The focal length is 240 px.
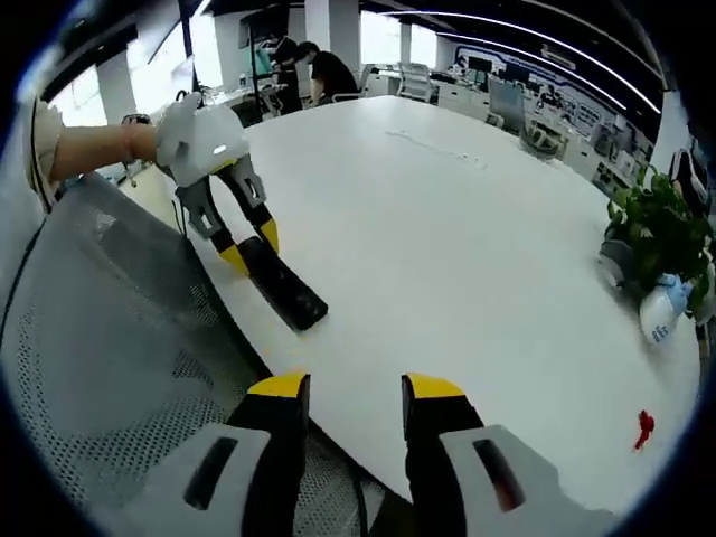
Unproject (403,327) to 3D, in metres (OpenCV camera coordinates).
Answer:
(0.047, 0.058, 0.230)

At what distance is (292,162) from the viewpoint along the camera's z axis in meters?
0.456

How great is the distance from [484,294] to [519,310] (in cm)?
5.2

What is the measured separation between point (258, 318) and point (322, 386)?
9.9 centimetres

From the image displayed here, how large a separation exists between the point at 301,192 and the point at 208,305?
23.6 centimetres

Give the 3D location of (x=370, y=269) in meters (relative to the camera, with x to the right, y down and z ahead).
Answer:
(0.017, -0.001, 0.276)

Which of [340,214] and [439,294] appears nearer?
[439,294]

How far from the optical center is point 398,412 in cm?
17.7

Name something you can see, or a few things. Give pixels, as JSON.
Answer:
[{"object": "pale sleeve", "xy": [45, 131]}, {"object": "mesh chair", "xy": [123, 347]}]

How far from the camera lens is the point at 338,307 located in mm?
245

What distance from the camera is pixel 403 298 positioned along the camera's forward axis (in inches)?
9.91

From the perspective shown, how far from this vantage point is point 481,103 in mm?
1769

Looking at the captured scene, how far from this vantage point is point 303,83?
203.0 centimetres

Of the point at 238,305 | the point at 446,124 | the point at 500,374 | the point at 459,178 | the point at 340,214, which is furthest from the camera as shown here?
the point at 446,124

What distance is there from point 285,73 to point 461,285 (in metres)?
2.666

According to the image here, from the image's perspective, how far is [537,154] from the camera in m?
0.589

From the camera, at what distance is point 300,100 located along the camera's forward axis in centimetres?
207.0

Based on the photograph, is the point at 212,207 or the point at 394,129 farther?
the point at 394,129
